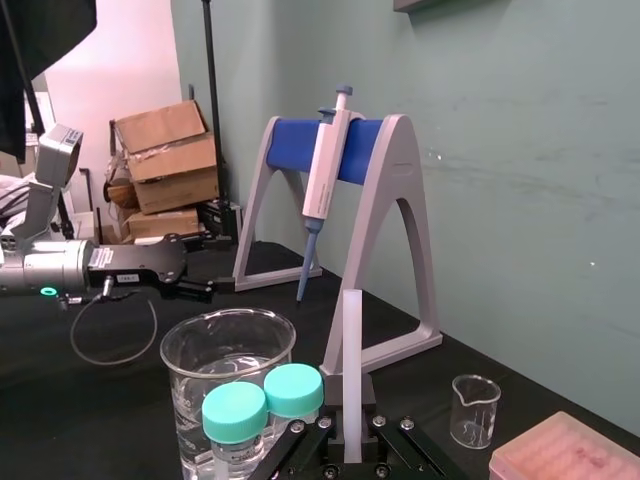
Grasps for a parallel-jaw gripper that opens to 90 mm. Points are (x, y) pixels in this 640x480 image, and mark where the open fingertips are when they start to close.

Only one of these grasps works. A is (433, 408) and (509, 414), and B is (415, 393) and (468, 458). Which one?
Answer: A

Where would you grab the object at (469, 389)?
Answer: [[437, 406], [508, 426]]

